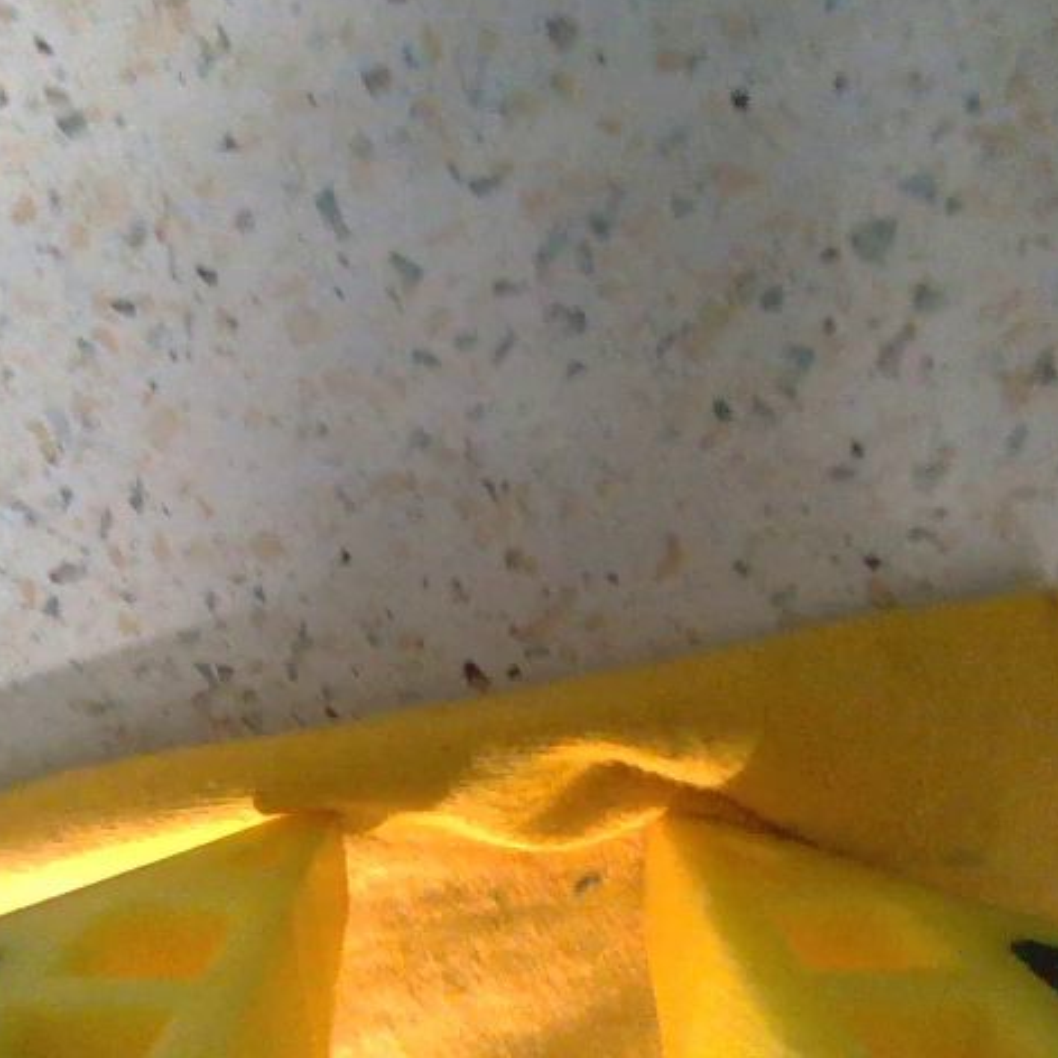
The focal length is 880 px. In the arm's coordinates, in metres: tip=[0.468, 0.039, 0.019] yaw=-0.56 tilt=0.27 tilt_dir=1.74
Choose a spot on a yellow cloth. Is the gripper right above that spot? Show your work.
Yellow cloth: pixel (933, 745)
Going straight down, the gripper lands at: (493, 854)
Offset right in the image ≈ 0.042 m
Offset up in the image ≈ 0.016 m
Image right, in the arm's axes = (cos(yaw), sin(yaw)) = (cos(-0.56), sin(-0.56)) = (0.847, -0.531)
Image up, in the arm's axes = (-sin(yaw), cos(yaw)) = (0.531, 0.847)
Move = offset right * image right + offset up * image up = 0.042 * (0.847, -0.531) + 0.016 * (0.531, 0.847) = (0.044, -0.009) m
Target = tip + move = (0.468, 0.039) + (0.044, -0.009) = (0.512, 0.030) m
Length of the move = sqrt(0.044^2 + (-0.009)^2) = 0.045 m
Lined up (within 0.02 m)? 0.045 >= 0.02, so no
